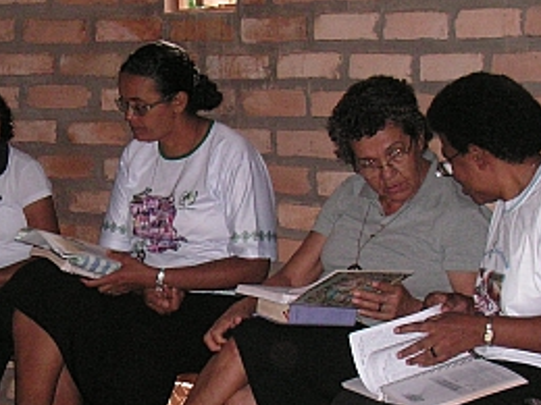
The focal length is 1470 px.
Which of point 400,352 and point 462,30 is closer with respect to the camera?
point 400,352

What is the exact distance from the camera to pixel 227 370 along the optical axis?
3413 millimetres

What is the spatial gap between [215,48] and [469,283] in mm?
1509

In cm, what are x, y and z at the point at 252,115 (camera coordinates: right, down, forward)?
(-6, -27, 455)

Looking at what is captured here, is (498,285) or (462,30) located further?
(462,30)

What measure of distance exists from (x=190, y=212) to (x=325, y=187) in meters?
0.51

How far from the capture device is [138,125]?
13.2ft

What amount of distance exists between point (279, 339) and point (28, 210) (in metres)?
1.37

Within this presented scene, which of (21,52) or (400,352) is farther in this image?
(21,52)

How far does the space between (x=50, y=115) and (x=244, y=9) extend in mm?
839

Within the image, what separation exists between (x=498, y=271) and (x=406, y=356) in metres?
0.30

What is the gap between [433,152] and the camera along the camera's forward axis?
383cm

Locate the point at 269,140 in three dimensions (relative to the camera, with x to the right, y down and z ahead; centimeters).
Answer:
(0, -19, 452)

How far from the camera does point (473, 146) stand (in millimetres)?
3148

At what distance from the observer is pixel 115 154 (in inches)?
193

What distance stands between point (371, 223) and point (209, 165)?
62 centimetres

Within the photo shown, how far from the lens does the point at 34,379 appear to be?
3868mm

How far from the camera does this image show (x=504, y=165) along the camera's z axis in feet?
10.3

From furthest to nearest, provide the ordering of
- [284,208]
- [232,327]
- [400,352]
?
[284,208] > [232,327] > [400,352]

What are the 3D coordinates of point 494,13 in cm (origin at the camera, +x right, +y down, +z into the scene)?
(58, -49, 392)

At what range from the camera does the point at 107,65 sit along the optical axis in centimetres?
490

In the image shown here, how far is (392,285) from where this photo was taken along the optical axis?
3283mm

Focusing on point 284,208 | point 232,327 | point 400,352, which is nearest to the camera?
point 400,352
